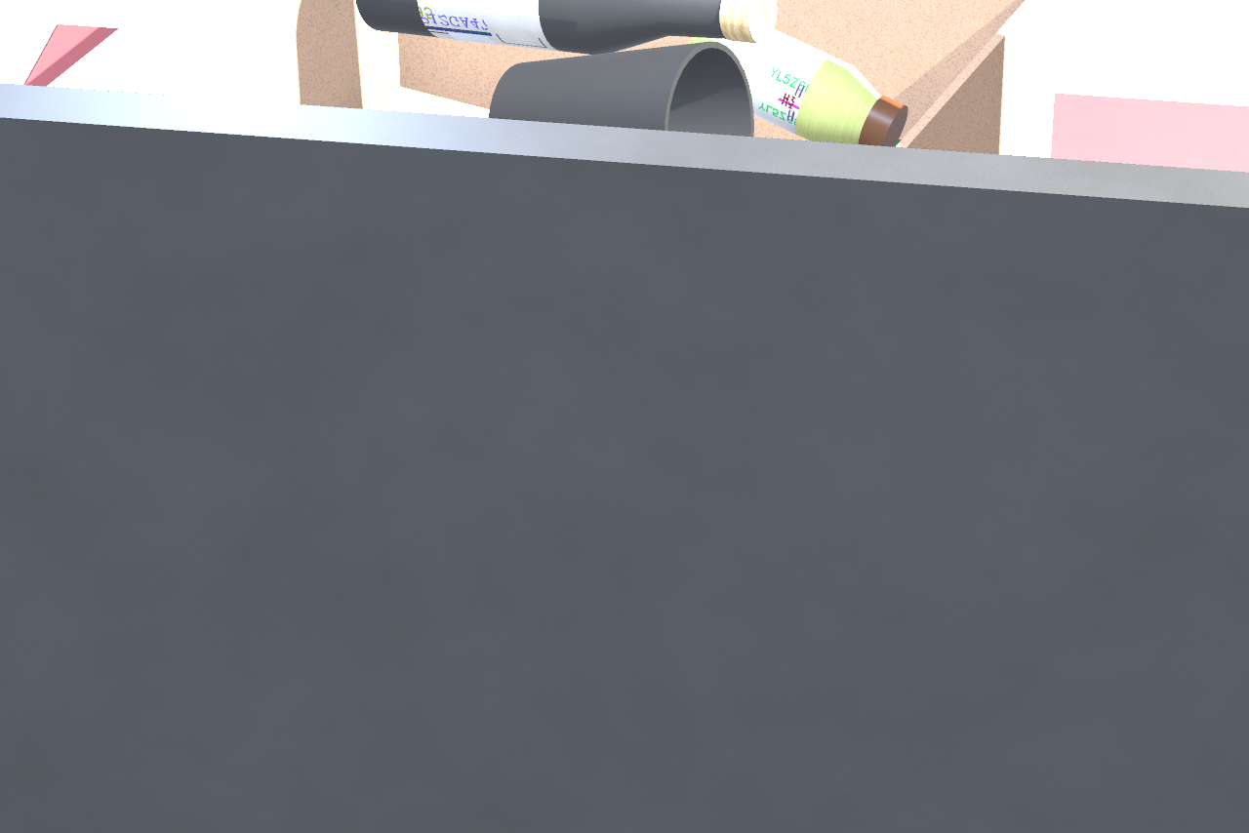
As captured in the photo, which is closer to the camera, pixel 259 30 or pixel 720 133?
pixel 720 133

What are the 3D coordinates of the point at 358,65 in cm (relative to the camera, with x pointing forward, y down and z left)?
(222.2, -19.6, 14.9)

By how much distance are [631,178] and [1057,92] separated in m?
1.19

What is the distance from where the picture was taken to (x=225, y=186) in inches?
47.39

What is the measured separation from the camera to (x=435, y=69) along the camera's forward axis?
2.25 meters

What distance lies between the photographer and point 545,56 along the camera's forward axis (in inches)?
87.12

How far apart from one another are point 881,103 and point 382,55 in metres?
0.34

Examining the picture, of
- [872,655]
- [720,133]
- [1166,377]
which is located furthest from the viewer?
[720,133]

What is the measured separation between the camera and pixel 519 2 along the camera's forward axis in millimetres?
2059

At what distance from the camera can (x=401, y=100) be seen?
7.418 feet

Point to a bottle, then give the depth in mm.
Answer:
(815, 93), 2035 mm

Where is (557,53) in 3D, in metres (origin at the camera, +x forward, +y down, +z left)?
(2.208, -0.202, 0.037)

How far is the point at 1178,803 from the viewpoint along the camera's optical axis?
4.208 ft

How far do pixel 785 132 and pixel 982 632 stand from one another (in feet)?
3.06

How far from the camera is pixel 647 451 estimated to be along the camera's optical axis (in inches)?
48.64

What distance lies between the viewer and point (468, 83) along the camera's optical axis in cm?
224.9

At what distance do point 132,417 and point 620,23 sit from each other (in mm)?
822

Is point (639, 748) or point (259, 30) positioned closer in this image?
point (639, 748)
